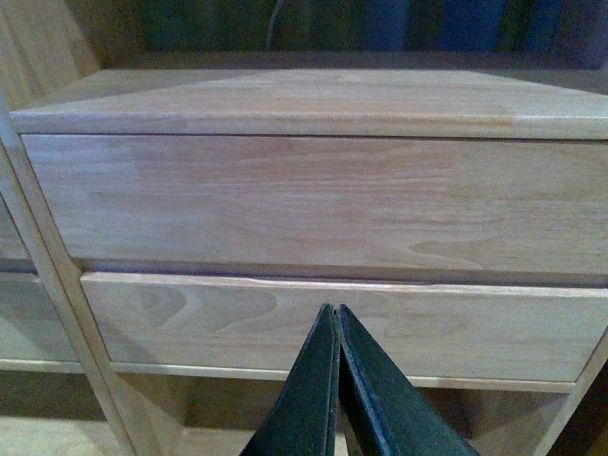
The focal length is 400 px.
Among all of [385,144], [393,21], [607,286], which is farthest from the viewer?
[393,21]

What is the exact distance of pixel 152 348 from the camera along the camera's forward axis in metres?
0.475

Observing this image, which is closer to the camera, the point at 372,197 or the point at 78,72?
the point at 372,197

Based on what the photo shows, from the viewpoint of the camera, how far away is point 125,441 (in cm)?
58.6

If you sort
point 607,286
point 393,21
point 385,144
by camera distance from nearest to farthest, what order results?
point 385,144 → point 607,286 → point 393,21

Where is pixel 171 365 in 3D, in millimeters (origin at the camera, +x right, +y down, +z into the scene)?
(-165, 171, 491)

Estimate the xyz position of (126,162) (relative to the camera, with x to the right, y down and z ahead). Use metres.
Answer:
(-0.152, -0.056, 0.339)

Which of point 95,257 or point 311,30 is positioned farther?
point 311,30

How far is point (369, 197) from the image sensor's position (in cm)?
34.5

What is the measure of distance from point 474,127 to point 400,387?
28.4 centimetres

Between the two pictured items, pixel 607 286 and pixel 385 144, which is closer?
pixel 385 144

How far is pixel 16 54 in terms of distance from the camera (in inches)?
12.96

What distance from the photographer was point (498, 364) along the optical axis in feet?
1.495

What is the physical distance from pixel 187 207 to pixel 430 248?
0.227m

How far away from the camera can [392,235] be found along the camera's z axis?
36.6cm

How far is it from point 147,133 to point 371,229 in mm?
209

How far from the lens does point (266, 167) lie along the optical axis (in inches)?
13.17

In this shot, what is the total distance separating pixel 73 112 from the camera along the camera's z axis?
32.2cm

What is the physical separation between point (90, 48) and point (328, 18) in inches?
14.46

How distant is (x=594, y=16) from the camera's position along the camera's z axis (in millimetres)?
442

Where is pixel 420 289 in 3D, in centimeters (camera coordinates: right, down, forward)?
(11.8, 6.2, 40.4)

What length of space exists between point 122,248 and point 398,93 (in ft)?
0.998

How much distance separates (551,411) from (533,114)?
418 mm
